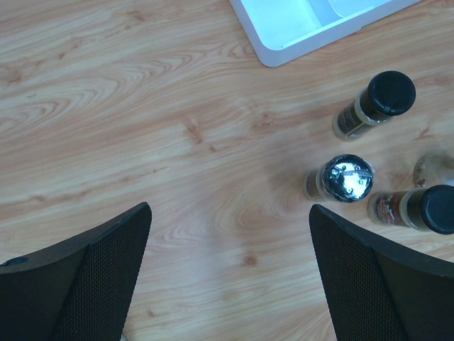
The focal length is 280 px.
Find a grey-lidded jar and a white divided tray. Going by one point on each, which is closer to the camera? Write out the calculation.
Grey-lidded jar: at (344, 180), depth ≈ 22.8 cm
White divided tray: at (284, 30), depth ≈ 35.7 cm
Depths: 22.8 < 35.7
Closer: grey-lidded jar
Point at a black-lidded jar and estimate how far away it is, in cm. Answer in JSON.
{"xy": [388, 97], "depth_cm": 23.7}
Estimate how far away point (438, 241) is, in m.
0.321
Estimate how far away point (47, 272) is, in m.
0.066
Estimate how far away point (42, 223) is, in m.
0.340
